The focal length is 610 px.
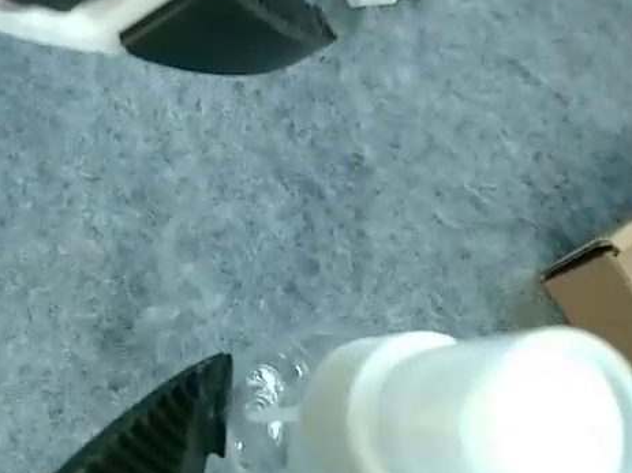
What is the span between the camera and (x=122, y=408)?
0.19 meters

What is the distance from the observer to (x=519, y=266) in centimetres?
22.1

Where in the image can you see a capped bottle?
(442, 432)

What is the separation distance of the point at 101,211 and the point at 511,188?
146 millimetres

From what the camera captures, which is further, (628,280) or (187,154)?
(187,154)

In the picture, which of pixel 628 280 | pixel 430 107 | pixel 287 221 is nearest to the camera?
pixel 628 280

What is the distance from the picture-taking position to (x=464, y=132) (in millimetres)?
234

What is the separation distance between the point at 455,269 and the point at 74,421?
13.4 cm

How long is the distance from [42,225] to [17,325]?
0.109 feet

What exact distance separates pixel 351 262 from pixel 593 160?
10.3 cm

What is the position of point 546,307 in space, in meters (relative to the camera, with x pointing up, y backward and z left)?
(-0.025, -0.218, -0.080)

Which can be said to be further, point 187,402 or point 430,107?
point 430,107

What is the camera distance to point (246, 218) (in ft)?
0.69

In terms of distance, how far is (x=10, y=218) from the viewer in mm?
198

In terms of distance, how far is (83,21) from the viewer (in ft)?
0.35

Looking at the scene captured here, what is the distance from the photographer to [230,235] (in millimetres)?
208

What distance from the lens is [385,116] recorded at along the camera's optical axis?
23.1cm

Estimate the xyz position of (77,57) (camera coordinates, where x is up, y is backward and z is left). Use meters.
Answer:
(0.064, -0.219, 0.085)
